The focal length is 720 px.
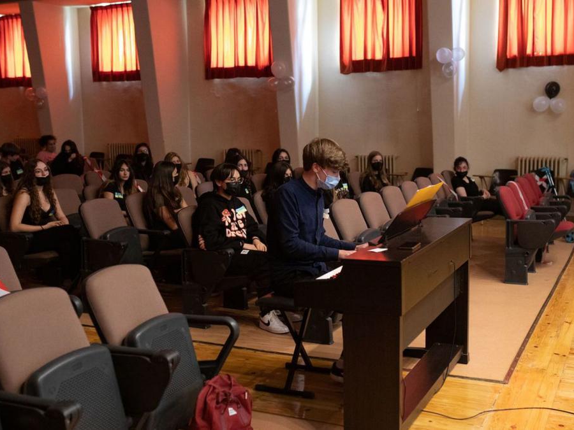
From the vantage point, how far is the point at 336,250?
4.03 m

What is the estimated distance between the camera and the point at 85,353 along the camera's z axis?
8.53 ft

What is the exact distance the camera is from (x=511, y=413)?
3.57 metres

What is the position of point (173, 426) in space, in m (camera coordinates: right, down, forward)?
(-0.47, 0.87, 2.98)

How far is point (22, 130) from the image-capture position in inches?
589

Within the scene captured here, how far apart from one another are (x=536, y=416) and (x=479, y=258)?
4131mm

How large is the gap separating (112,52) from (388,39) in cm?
545

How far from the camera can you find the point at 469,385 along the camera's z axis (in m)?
3.97

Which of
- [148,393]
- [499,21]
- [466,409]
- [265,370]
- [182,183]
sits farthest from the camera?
[499,21]

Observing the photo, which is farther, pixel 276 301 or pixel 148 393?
pixel 276 301

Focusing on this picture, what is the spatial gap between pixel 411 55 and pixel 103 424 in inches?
368

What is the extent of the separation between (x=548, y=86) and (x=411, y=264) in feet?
26.7

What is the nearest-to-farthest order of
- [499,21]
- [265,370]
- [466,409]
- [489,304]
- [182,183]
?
[466,409] < [265,370] < [489,304] < [182,183] < [499,21]

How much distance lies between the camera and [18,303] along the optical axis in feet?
8.52

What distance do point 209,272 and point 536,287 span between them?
299cm

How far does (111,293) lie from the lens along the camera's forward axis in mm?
3005

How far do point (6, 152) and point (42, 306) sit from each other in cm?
667

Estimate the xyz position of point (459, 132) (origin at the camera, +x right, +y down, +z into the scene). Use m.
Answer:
(2.56, -1.23, 10.56)

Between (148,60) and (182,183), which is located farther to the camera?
(148,60)

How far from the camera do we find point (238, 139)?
12.7 m

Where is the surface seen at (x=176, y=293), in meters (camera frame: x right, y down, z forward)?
(-0.96, 0.68, 6.23)

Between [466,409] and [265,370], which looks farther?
[265,370]

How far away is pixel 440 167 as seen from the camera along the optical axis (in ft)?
35.1
